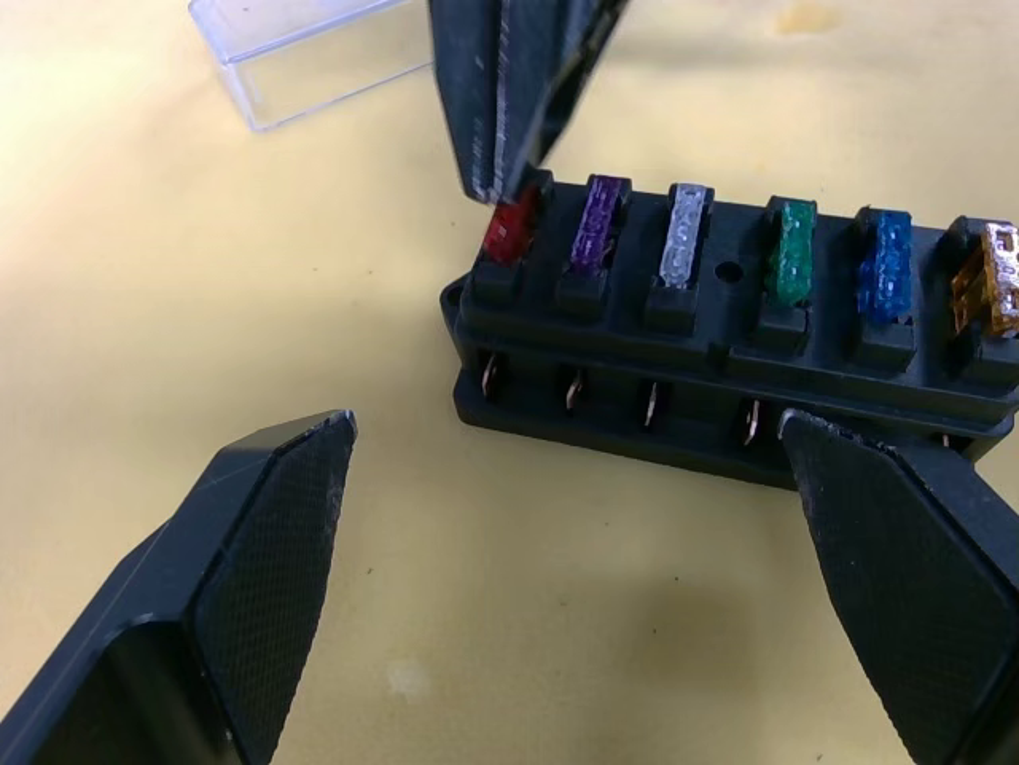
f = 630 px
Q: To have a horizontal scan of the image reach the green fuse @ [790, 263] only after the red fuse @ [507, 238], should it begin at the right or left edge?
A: Left
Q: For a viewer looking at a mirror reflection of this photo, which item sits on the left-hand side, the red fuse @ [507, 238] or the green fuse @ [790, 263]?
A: The green fuse
